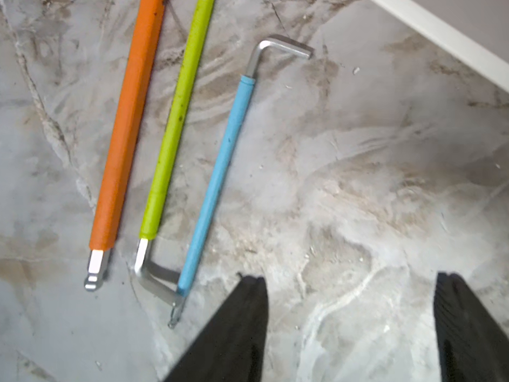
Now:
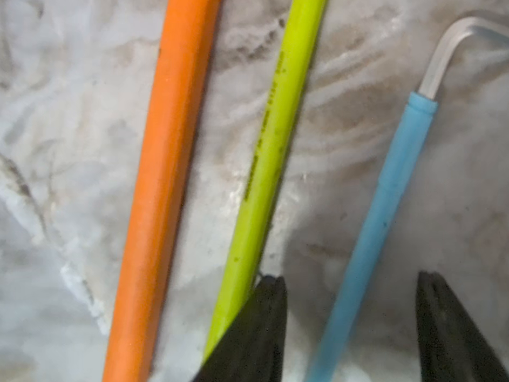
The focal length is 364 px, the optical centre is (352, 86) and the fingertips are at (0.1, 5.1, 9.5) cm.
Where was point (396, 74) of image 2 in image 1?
[240, 67]
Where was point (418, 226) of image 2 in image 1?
[251, 145]
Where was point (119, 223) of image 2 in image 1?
[106, 153]
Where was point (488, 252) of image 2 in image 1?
[285, 157]
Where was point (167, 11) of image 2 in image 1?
[132, 43]
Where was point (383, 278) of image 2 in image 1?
[234, 174]
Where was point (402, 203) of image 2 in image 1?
[241, 132]
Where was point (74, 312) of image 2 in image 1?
[81, 205]
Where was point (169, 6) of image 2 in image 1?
[133, 40]
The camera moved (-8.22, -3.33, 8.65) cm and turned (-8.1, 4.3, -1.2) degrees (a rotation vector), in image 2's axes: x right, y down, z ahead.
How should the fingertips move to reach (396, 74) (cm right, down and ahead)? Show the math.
Same point in image 1: (240, 67)
Lens distortion: small
Corrected for the turn = (240, 67) rotated by (8.1, -4.3, 1.2) degrees = (208, 11)
Disparity in x = 208 − 396 = -188 px
Pixels from centre = 208 − 352 = -144 px
Depth = (focal length × move right − pixels from centre × move ahead) ÷ disparity = (364 × (-8.22) − (-144) × 8.65) ÷ (-188) = (-2992.08 − (-1245.6)) ÷ (-188) = -1746.48 ÷ (-188) = 9.3 cm
Right of the camera = (x − centre x) × depth ÷ focal length = (396 − 352) × 9.3 ÷ 364 = 1.1 cm
Down from the camera = (y − centre y) × depth ÷ focal length = (74 − 86) × 9.3 ÷ 364 = -0.3 cm
Offset = (right, down, depth) − fingertips = (1.1, -0.3, 9.3) − (0.1, 5.1, 9.5) = (1.0, -5.4, -0.2) cm
Between the fingers? no
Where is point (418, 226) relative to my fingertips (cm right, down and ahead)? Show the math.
Same point in image 1: (251, 145)
Lens distortion: small
Corrected for the turn = (251, 145) rotated by (8.1, -4.3, 1.2) degrees = (222, 91)
Disparity in x = 222 − 418 = -196 px
Pixels from centre = 222 − 352 = -130 px
Depth = (focal length × move right − pixels from centre × move ahead) ÷ disparity = (364 × (-8.22) − (-130) × 8.65) ÷ (-196) = (-2992.08 − (-1124.5)) ÷ (-196) = -1867.58 ÷ (-196) = 9.5 cm
Right of the camera ≈ 1.7 cm
Down from the camera ≈ 3.4 cm
Offset = (right, down, depth) − fingertips = (1.7, 3.4, 9.5) − (0.1, 5.1, 9.5) = (1.6, -1.7, 0.0) cm
Between the fingers? maybe
